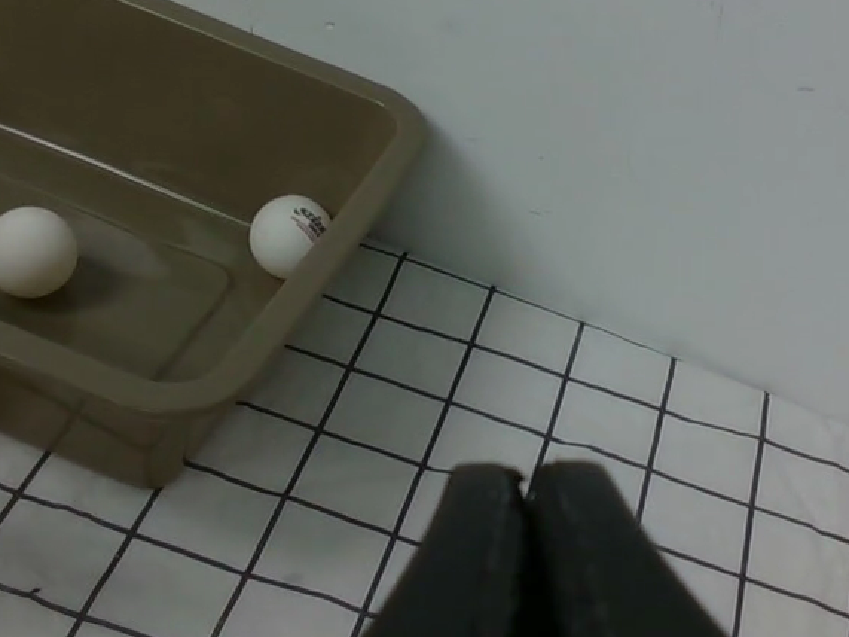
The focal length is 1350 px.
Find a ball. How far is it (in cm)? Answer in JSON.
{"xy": [28, 247], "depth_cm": 59.3}
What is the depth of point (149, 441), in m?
0.505
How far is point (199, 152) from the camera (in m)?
0.668
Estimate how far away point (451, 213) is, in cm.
66.5
